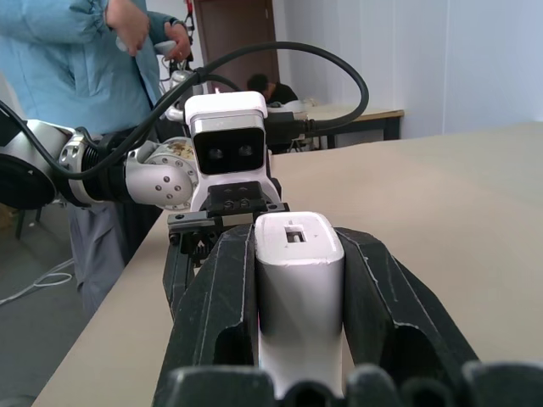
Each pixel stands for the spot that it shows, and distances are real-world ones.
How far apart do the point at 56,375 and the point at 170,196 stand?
0.512 feet

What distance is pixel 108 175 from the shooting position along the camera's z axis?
11.51 inches

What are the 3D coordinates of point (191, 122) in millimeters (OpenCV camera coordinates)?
(-42, -45, 188)

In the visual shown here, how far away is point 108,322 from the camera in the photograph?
228 mm

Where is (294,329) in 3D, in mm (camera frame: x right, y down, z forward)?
(7, 32, 83)

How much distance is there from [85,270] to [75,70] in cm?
53.6

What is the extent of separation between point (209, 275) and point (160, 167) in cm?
24.2

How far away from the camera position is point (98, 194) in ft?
0.99

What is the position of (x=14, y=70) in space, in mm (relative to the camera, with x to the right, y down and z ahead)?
(-633, -332, 833)

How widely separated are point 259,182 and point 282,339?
5.68 inches

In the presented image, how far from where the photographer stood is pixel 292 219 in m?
0.10

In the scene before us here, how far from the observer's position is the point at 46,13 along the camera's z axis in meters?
0.73

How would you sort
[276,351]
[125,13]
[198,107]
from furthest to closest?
[125,13]
[198,107]
[276,351]

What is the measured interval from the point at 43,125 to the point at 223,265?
11.76 inches

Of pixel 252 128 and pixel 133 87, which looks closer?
pixel 252 128

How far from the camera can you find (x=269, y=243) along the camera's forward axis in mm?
85

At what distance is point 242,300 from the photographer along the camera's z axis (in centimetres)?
6.0

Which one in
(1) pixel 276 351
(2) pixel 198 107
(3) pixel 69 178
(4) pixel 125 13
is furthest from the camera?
(4) pixel 125 13

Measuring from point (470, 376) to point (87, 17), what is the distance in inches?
36.46

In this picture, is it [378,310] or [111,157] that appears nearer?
[378,310]

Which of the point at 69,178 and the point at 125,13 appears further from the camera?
the point at 125,13

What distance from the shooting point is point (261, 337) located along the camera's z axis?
0.283ft

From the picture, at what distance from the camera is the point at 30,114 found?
86.8 cm
